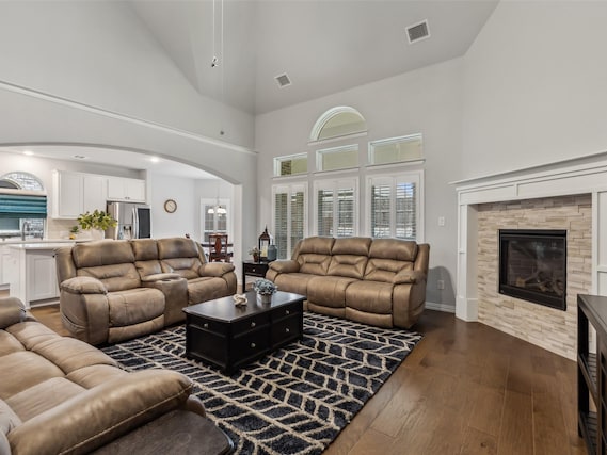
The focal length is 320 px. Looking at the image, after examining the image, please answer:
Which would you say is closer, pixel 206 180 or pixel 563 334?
pixel 563 334

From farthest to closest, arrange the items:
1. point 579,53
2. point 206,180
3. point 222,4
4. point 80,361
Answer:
point 206,180 > point 222,4 > point 579,53 > point 80,361

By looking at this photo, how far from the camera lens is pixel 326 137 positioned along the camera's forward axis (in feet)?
19.0

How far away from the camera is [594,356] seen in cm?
211

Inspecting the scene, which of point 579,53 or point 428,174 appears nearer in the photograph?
point 579,53

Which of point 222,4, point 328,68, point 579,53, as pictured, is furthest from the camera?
point 328,68

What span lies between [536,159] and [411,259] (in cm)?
175

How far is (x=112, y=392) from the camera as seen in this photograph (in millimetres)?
995

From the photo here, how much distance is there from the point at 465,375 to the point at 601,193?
1.81 meters

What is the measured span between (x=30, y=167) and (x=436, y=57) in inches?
311

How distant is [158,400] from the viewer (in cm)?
104

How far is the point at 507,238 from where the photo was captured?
3831 millimetres

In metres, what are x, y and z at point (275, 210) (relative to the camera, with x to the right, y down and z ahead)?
(-0.56, -0.34, 6.33)

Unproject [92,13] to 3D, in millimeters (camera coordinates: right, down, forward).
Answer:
(-2678, -2716, 3955)

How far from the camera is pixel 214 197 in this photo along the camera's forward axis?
10138mm

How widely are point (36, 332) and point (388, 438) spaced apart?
2.38 m

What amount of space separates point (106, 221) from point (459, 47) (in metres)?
6.41

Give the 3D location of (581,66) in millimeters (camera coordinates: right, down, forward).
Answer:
(2421, -1404, 2905)

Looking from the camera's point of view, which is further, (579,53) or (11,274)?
(11,274)

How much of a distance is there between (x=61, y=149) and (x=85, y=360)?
19.7 feet

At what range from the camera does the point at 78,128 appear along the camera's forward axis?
3883 millimetres

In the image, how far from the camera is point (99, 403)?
0.96 m

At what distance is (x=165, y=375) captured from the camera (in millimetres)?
1114
